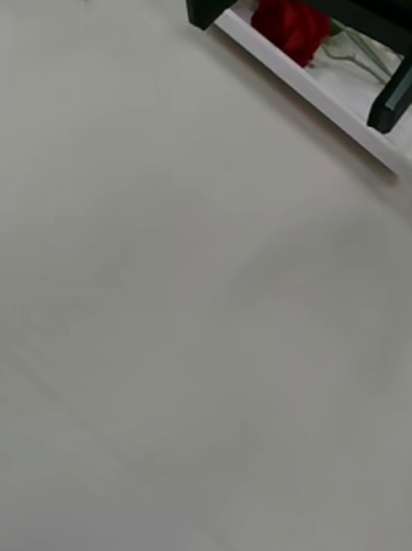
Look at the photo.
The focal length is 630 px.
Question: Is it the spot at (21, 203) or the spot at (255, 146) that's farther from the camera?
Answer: The spot at (255, 146)

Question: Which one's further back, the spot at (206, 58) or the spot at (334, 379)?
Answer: The spot at (206, 58)

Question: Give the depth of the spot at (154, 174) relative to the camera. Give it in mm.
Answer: Approximately 537 millimeters

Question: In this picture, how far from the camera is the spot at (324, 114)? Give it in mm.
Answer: Approximately 684 millimeters

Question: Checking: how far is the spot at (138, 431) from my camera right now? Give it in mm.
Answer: Approximately 407 millimeters

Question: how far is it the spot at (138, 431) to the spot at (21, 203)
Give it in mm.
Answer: Approximately 181 millimeters

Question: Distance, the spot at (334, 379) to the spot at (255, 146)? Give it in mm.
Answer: Approximately 248 millimeters

